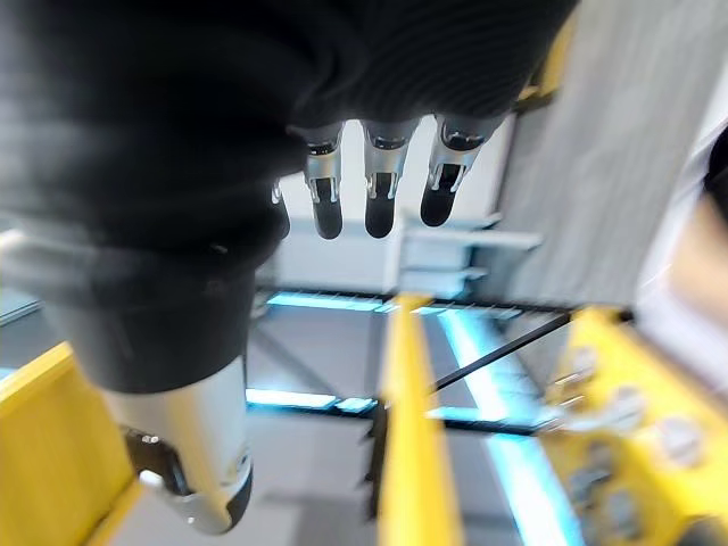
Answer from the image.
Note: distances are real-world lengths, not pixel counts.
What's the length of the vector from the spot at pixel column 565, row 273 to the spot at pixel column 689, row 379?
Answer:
Approx. 80.7 cm
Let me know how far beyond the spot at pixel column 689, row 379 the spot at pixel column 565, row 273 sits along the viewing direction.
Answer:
Approx. 74.3 cm
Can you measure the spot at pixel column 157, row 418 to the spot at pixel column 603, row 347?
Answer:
Approx. 91.5 cm
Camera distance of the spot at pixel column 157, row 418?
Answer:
Approx. 8.6 cm
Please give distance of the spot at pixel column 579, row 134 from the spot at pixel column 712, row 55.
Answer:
Approx. 56.3 cm
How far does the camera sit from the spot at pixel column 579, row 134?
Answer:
Approx. 130.1 cm
